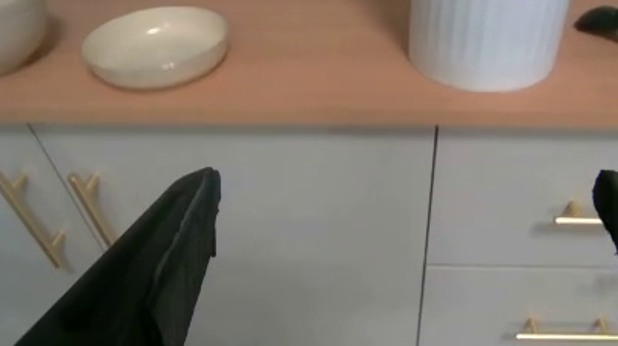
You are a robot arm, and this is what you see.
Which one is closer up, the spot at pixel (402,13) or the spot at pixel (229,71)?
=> the spot at pixel (229,71)
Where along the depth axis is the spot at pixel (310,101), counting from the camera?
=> 39 centimeters
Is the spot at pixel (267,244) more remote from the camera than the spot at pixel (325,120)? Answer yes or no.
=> yes
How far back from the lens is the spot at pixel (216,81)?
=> 43 centimeters
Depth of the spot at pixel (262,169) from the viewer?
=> 46 centimeters
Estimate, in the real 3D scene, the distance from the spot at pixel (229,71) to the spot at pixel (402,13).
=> 19 centimeters
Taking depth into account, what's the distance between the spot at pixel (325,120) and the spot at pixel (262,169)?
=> 9 centimeters
